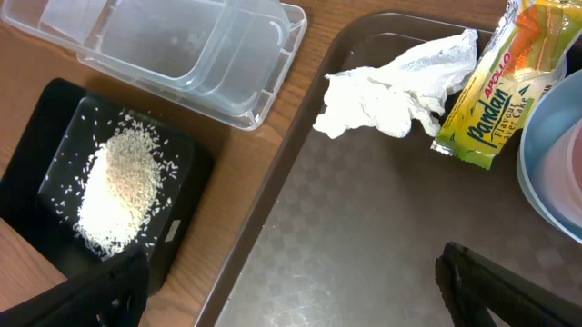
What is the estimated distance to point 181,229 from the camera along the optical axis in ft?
0.978

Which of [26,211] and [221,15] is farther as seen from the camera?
[26,211]

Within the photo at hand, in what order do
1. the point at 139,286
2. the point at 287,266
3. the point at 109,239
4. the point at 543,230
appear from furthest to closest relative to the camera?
the point at 109,239, the point at 287,266, the point at 543,230, the point at 139,286

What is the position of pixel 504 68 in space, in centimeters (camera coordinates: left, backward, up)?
(-15.8, -21.3, 6.8)

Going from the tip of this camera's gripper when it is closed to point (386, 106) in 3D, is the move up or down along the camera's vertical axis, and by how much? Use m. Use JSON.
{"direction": "up", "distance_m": 0.079}

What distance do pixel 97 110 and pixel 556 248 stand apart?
19.50 inches

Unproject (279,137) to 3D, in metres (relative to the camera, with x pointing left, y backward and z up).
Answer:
(0.009, -0.292, 0.024)

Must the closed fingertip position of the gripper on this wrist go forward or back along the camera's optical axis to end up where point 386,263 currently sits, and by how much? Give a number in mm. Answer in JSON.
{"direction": "forward", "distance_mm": 140}

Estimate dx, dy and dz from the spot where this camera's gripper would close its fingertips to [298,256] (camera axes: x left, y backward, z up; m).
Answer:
(-0.009, -0.165, -0.049)

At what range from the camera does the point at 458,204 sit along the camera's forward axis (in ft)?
0.736

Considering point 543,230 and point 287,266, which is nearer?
point 543,230

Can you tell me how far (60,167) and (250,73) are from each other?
1.030ft

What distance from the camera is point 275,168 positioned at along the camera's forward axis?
277 mm

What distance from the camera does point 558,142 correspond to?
0.528ft

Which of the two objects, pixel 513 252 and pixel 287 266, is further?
pixel 287 266

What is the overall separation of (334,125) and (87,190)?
1.063 ft

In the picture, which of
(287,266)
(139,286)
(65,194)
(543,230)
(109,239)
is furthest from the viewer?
(65,194)

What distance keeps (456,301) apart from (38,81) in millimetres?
606

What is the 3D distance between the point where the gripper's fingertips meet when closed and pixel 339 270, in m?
0.167

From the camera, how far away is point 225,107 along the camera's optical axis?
11.38 inches

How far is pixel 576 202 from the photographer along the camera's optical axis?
14.1 centimetres

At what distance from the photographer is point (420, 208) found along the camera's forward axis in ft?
0.765

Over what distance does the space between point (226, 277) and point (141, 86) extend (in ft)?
0.830

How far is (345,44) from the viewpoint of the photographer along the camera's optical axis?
0.278m

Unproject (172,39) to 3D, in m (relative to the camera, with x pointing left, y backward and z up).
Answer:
(0.144, -0.365, 0.153)

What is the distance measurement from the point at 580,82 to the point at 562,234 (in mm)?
101

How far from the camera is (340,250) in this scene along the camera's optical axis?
24.8 centimetres
